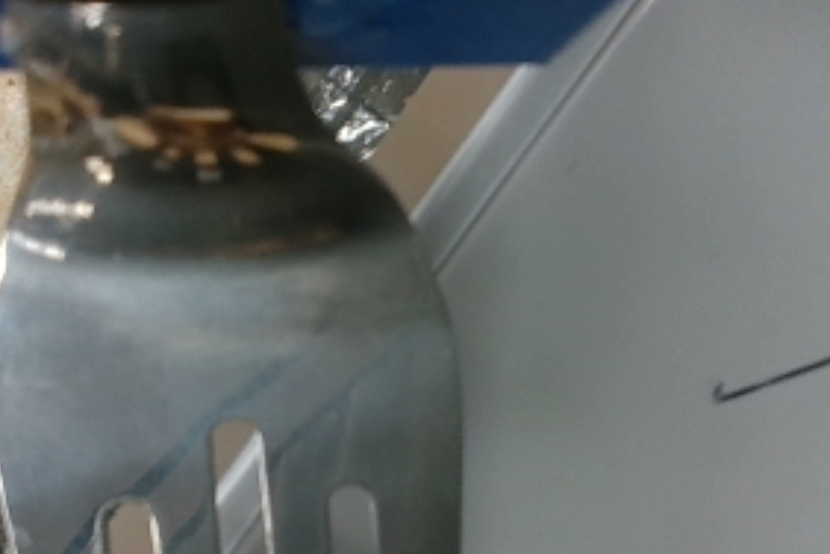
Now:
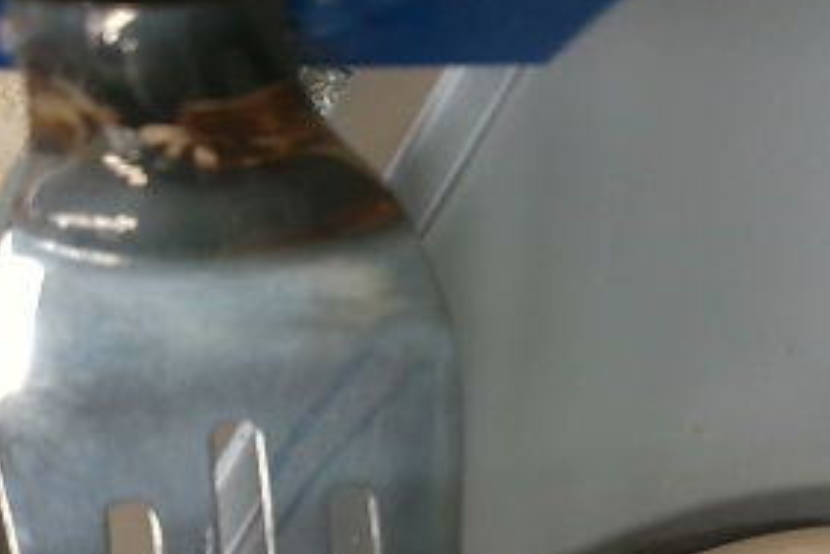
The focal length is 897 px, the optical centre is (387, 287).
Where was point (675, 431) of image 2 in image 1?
out of view
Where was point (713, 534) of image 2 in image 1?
out of view
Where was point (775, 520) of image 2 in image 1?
out of view
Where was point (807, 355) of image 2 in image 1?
out of view
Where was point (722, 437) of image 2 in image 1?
out of view
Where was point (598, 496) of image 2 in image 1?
out of view
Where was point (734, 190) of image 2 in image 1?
out of view
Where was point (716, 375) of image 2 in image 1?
out of view
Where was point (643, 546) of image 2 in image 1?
out of view
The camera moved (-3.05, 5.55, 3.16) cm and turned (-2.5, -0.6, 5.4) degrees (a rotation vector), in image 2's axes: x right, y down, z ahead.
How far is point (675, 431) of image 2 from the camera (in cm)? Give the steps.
In image 1: out of view, so can't triangulate
Depth: about 14.8 cm
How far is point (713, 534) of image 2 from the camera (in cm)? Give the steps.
In image 1: out of view, so can't triangulate
Depth: about 15.5 cm
